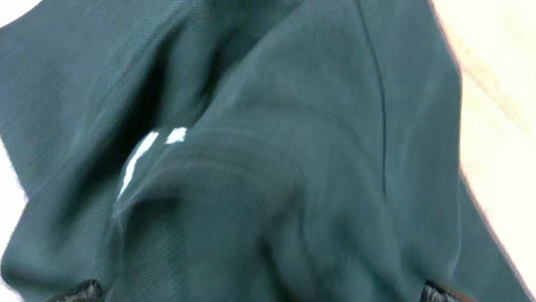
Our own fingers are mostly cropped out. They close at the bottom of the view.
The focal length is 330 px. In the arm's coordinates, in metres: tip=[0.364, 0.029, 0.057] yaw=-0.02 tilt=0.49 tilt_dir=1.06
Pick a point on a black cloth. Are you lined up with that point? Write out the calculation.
Black cloth: pixel (227, 128)
Going straight down, the gripper lands at: (230, 246)
Offset right in the image: about -0.001 m
Offset up in the image: about 0.057 m
Image right, in the arm's axes = (cos(yaw), sin(yaw)) = (cos(-0.02), sin(-0.02)) = (1.000, -0.020)
Image up, in the arm's axes = (-sin(yaw), cos(yaw)) = (0.020, 1.000)
Move = offset right * image right + offset up * image up = -0.001 * (1.000, -0.020) + 0.057 * (0.020, 1.000) = (0.000, 0.057) m
Goal = tip + move = (0.364, 0.029) + (0.000, 0.057) = (0.364, 0.086) m
Distance to move = sqrt(0.000^2 + 0.057^2) = 0.057 m
Lined up (within 0.02 m)? 0.057 >= 0.02, so no
